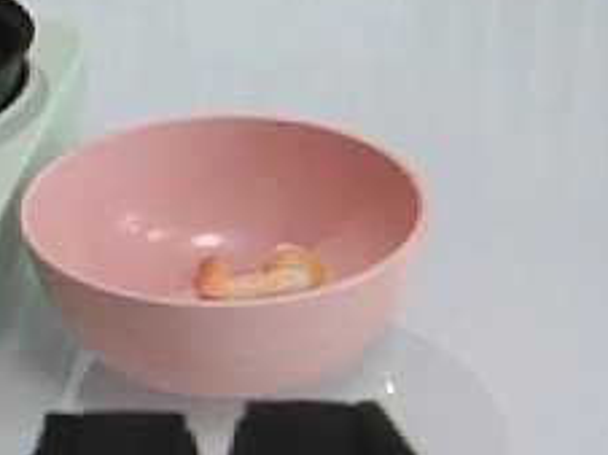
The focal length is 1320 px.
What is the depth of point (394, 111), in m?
0.638
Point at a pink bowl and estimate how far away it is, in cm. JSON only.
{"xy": [122, 216], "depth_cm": 47.1}
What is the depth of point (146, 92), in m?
0.669
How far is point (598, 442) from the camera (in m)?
0.406
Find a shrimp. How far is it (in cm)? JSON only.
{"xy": [289, 270], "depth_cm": 44.8}
